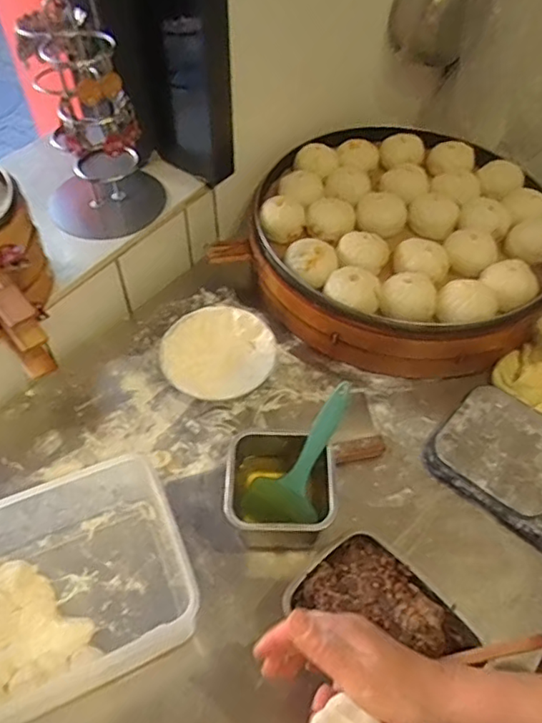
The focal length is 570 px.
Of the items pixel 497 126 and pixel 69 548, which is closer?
pixel 69 548

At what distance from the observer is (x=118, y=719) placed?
0.579 meters

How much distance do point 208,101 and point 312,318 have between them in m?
0.360

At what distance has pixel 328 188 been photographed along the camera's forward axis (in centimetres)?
94.8

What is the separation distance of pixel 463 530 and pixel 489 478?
0.071 metres

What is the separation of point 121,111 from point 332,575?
62.7 cm

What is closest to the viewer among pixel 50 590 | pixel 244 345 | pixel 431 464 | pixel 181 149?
pixel 50 590

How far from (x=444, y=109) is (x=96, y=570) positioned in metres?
1.018

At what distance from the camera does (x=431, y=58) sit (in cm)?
98.9

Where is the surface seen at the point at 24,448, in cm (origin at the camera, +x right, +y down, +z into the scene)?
(-32.0, 11.3, 75.2)

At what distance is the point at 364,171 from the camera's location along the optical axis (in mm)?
995

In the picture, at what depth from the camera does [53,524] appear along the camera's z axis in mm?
671

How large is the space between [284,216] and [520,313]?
0.374m

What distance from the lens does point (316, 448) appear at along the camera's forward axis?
663 mm

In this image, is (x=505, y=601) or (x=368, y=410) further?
(x=368, y=410)

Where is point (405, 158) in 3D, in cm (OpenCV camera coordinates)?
(24.0, -36.1, 99.9)

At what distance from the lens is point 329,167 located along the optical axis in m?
0.961

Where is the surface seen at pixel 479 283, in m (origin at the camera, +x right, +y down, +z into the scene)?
(0.288, -0.108, 0.783)

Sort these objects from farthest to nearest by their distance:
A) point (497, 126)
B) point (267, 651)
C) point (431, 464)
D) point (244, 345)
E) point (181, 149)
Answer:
point (497, 126) → point (181, 149) → point (244, 345) → point (431, 464) → point (267, 651)

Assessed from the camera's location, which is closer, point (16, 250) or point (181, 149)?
point (16, 250)

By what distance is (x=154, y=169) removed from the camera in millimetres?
957

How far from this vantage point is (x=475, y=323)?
760mm

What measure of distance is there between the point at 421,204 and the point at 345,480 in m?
0.473
